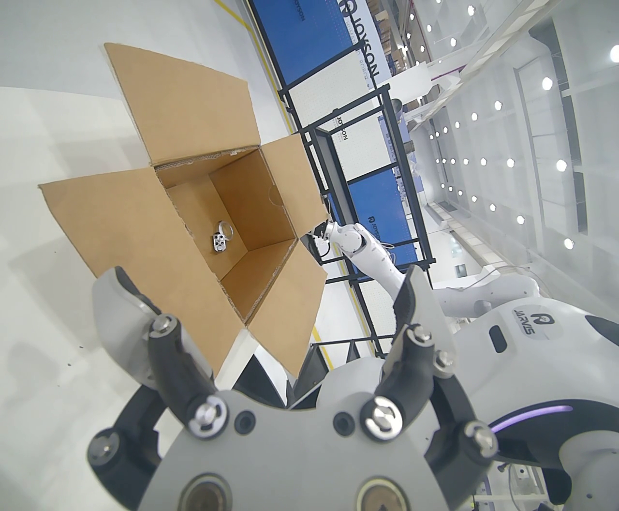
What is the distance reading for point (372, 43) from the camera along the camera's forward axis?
260.9cm

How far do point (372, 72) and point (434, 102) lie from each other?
2.895m

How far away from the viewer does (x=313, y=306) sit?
1.596ft

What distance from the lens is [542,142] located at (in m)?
3.274

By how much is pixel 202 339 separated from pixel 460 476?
0.761 feet

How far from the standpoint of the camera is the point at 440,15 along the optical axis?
12.097 ft

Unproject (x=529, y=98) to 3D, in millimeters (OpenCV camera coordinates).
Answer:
(3656, -2524, 3244)

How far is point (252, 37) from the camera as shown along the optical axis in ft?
8.714

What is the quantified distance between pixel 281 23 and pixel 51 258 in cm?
372.9

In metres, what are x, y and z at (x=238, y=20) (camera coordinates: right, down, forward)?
(-0.649, -2.693, 2.426)

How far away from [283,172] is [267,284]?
0.277m

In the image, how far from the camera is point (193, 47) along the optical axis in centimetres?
165.3

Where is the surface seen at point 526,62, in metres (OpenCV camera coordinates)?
(3.491, -2.983, 3.040)

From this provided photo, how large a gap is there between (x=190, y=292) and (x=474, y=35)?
5.622 meters

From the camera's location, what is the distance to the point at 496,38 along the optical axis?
2933 millimetres

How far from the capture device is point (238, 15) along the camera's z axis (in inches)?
96.27

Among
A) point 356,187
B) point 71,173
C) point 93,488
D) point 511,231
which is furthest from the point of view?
point 511,231

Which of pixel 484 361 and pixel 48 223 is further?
pixel 484 361

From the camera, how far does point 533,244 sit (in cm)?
399.6

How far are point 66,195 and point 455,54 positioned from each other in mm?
5488

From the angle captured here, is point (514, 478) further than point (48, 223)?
Yes

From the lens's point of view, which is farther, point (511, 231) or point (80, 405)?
point (511, 231)

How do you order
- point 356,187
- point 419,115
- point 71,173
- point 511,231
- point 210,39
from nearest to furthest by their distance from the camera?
1. point 71,173
2. point 210,39
3. point 356,187
4. point 511,231
5. point 419,115
